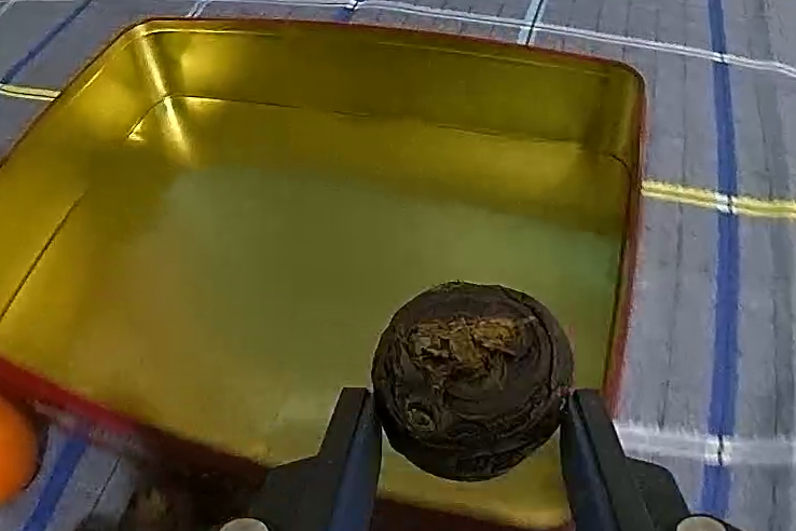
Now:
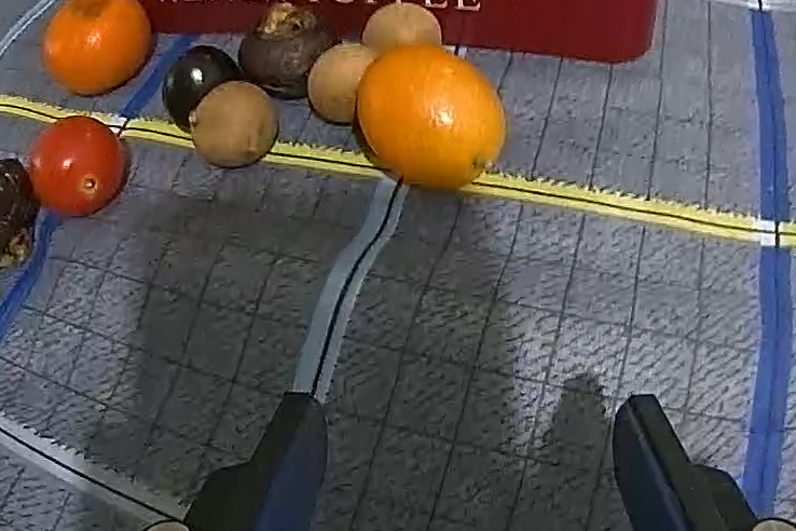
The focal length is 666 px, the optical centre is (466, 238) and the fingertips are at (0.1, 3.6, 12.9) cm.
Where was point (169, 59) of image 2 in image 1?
[60, 479]
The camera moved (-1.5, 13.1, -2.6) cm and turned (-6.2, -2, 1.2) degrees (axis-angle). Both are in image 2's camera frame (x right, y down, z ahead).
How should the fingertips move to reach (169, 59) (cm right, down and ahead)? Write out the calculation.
Same point in image 1: (60, 479)
Lens distortion: too large to triangulate
Estimated depth ≈ 22.2 cm
Right of the camera ≈ -10.9 cm
Down from the camera ≈ -6.6 cm
Offset = (right, down, depth) − fingertips = (-10.9, -6.6, 22.2) − (0.1, 3.6, 12.9) = (-11.0, -10.2, 9.3) cm
If I closed now, would that point be between the fingertips? no
